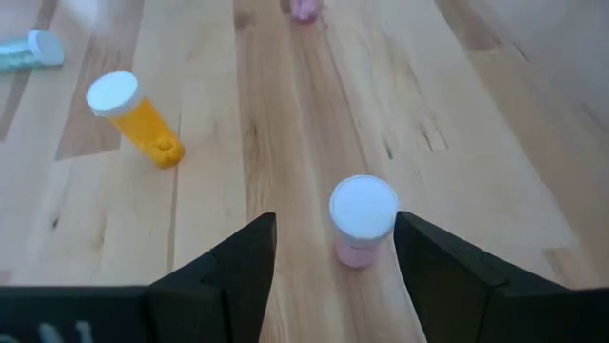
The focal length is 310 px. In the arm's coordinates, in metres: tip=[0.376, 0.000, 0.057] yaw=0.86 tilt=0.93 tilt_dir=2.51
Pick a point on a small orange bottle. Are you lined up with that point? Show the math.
Small orange bottle: pixel (117, 100)
Where the gripper would land if lowered vertically: (338, 228)
Gap right in the image ~ -0.106 m
Gap up in the image ~ 0.068 m
Image right, in the arm's axes = (cos(yaw), sin(yaw)) = (cos(0.86), sin(0.86)) = (0.652, 0.758)
Image up, in the arm's axes = (-sin(yaw), cos(yaw)) = (-0.758, 0.652)
Move = gap right * image right + gap up * image up = -0.106 * (0.652, 0.758) + 0.068 * (-0.758, 0.652) = (-0.121, -0.036) m
Target = tip + move = (0.376, 0.000) + (-0.121, -0.036) = (0.255, -0.036) m
Distance to move = sqrt((-0.121)**2 + (-0.036)**2) = 0.126 m
Lined up (within 0.02 m)? 0.126 >= 0.02, so no
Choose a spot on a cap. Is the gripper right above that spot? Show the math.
Cap: pixel (43, 42)
Where the gripper would land if lowered vertically: (338, 228)
Gap right in the image ~ -0.233 m
Gap up in the image ~ 0.178 m
Image right, in the arm's axes = (cos(yaw), sin(yaw)) = (cos(0.86), sin(0.86)) = (0.652, 0.758)
Image up, in the arm's axes = (-sin(yaw), cos(yaw)) = (-0.758, 0.652)
Move = gap right * image right + gap up * image up = -0.233 * (0.652, 0.758) + 0.178 * (-0.758, 0.652) = (-0.287, -0.061) m
Target = tip + move = (0.376, 0.000) + (-0.287, -0.061) = (0.089, -0.061) m
Distance to move = sqrt((-0.287)**2 + (-0.061)**2) = 0.293 m
Lined up (within 0.02 m)? 0.293 >= 0.02, so no
